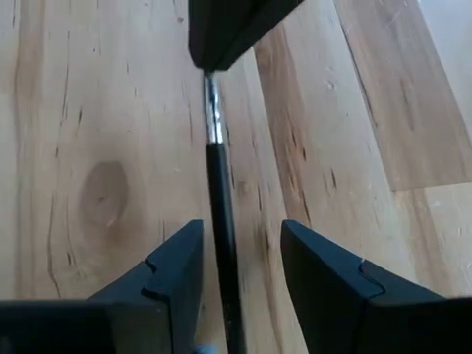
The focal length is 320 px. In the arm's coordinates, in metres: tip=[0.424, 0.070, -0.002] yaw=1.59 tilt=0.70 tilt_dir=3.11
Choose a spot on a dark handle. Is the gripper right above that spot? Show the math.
Dark handle: at (218, 206)
Spot straight below the gripper: (246, 234)
Error right in the image ≈ -0.011 m
Error up in the image ≈ 0.004 m
Image right, in the arm's axes = (cos(yaw), sin(yaw)) = (cos(1.59), sin(1.59)) = (-0.019, 1.000)
Image up, in the arm's axes = (-sin(yaw), cos(yaw)) = (-1.000, -0.019)
Move = error right × image right + error up × image up = -0.011 × (-0.019, 1.000) + 0.004 × (-1.000, -0.019) = (-0.004, -0.011) m
New position = tip + move = (0.424, 0.070) + (-0.004, -0.011) = (0.420, 0.059) m
Distance to move = √((-0.004)² + (-0.011)²) = 0.012 m
Lined up (within 0.02 m)? 0.012 < 0.02, so yes
